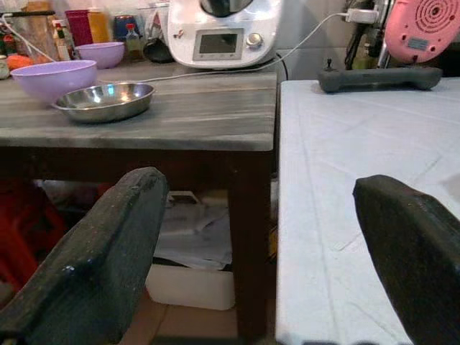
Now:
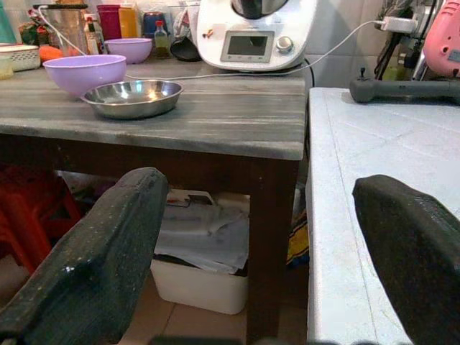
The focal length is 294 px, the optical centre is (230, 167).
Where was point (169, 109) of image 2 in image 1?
[142, 110]
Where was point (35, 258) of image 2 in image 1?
[20, 274]
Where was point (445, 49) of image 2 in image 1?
[403, 37]
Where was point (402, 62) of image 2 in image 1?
[367, 51]
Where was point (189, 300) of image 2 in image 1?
[181, 299]
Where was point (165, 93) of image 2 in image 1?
[138, 94]
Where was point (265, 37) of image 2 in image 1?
[235, 35]
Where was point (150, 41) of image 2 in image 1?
[122, 44]
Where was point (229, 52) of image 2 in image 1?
[201, 51]
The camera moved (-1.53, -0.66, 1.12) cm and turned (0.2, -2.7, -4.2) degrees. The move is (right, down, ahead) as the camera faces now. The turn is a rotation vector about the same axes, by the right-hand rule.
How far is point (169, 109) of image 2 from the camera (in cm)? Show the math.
Match in image 1: (142, 110)
Lens distortion: small
Corrected for the turn = (142, 110) rotated by (-0.2, 2.7, 4.2) degrees = (161, 106)
Parallax in x = 161 − 169 = -8 px, too small to triangulate
Estimated depth ≈ 46.7 cm
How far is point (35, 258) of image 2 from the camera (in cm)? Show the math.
Match in image 1: (20, 274)
Lens distortion: small
Corrected for the turn = (20, 274) rotated by (-0.2, 2.7, 4.2) degrees = (33, 257)
Parallax in x = 33 − 35 = -2 px, too small to triangulate
Estimated depth ≈ 83.5 cm
